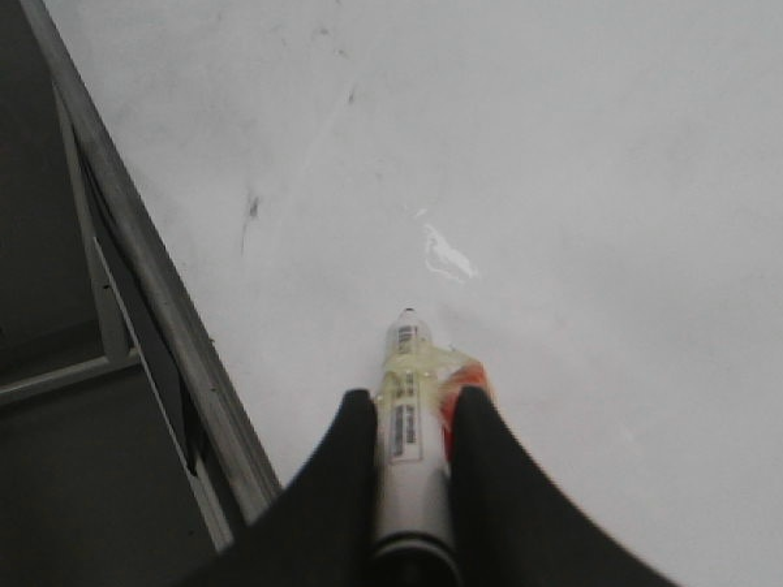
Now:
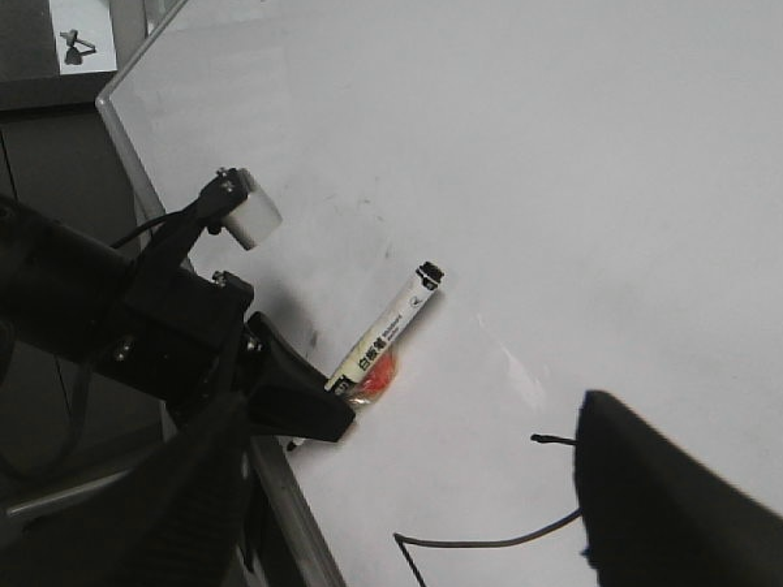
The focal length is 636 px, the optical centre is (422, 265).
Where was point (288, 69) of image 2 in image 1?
out of view
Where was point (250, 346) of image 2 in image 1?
moved
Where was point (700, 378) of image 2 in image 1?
out of view
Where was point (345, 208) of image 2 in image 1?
[297, 41]
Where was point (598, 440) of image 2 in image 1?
on the gripper
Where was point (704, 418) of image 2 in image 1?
out of view
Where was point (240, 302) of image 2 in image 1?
moved
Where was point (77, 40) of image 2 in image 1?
out of view
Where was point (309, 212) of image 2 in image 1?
[250, 48]
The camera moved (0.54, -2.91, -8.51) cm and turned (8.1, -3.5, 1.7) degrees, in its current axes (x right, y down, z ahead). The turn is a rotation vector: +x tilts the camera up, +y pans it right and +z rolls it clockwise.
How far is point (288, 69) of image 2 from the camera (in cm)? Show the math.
Same point in image 1: out of view, so can't triangulate
Depth by eye ≈ 56.7 cm
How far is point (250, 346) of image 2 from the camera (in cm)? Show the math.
Same point in image 1: it moved, so can't triangulate
Depth by eye ≈ 32.4 cm
